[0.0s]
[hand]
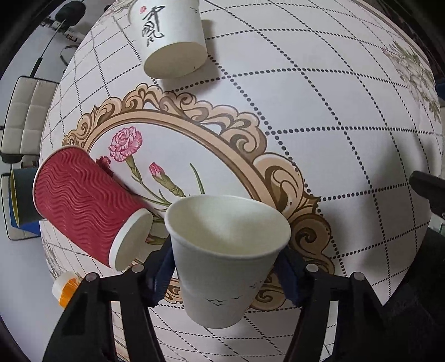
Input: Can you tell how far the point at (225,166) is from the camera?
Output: Approximately 5.3 inches.
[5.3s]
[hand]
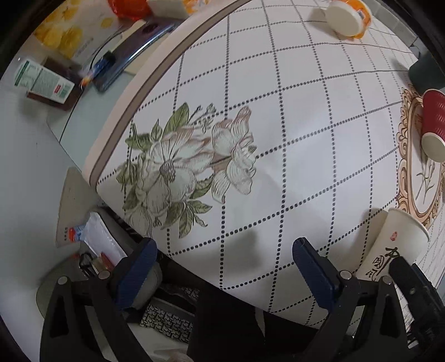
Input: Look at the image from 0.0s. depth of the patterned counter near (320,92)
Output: Approximately 4.4 inches.
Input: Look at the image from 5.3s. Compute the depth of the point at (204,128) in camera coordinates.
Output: Approximately 6.4 inches.
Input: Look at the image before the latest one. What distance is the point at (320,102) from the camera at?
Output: Approximately 4.5 inches.
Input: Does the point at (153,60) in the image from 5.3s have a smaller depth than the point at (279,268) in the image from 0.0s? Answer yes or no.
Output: No.
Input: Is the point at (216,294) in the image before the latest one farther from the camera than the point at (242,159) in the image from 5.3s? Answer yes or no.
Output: No.
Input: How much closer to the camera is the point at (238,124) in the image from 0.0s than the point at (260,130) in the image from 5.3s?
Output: 1.1 inches.
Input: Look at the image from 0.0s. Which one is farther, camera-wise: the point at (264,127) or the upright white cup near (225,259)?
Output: The point at (264,127).
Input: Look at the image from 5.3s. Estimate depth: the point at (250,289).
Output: Approximately 6.3 inches.
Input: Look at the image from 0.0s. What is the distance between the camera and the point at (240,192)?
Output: Approximately 5.3 inches.
